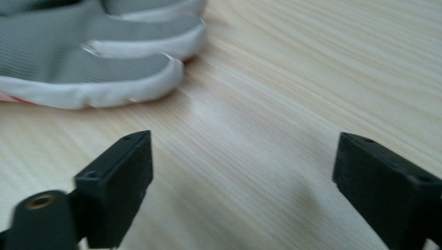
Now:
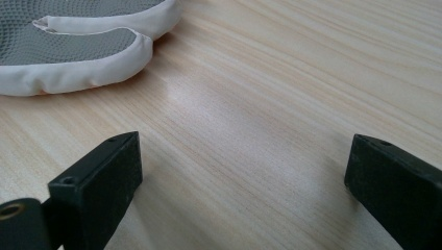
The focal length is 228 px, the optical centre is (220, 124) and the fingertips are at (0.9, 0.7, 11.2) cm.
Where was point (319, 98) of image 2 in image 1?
[327, 116]
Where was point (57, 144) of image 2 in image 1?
[98, 151]
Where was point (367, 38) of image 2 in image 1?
[371, 62]
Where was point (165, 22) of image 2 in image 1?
[193, 46]
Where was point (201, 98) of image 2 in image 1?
[223, 114]
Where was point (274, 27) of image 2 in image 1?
[288, 50]
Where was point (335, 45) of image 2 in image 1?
[342, 68]
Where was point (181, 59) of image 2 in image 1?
[205, 78]
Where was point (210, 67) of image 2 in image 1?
[230, 85]
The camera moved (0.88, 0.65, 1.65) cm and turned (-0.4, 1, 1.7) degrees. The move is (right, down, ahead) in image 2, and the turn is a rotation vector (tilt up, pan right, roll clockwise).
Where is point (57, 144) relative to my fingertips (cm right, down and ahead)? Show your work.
In image 1: (98, 151)
Lens distortion: small
Without the rotation = (98, 151) rotated by (0.4, -1, -1.7) degrees = (94, 153)
Disparity in x = 94 - 57 = 37 px
Pixels from centre = 94 - 220 = -126 px
Depth = (focal length * move right - pixels from centre * move ahead) / disparity = (228 * 0.88 - (-126) * 1.65) / 37 = (200.64 - (-207.9)) / 37 = 408.54 / 37 = 11.0 cm
Right of the camera ≈ -8.0 cm
Down from the camera ≈ 1.0 cm
From the fingertips = (right, down, depth) - fingertips = (-8.0, 1.0, 11.0) - (0.9, 0.7, 11.2) = (-8.9, 0.3, -0.2) cm
Between the fingers? no
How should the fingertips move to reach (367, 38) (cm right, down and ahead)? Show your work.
In image 1: (371, 62)
Lens distortion: small
Without the rotation = (371, 62) rotated by (0.4, -1, -1.7) degrees = (364, 57)
Disparity in y = 57 - 38 = 19 px
Pixels from centre = 57 - 124 = -67 px
Depth = (focal length * move down - pixels from centre * move ahead) / disparity = (228 * 0.65 - (-67) * 1.65) / 19 = (148.2 - (-110.55)) / 19 = 258.75 / 19 = 13.6 cm
Right of the camera ≈ 8.9 cm
Down from the camera ≈ -5.3 cm
From the fingertips = (right, down, depth) - fingertips = (8.9, -5.3, 13.6) - (0.9, 0.7, 11.2) = (8.0, -6.0, 2.4) cm
Between the fingers? no
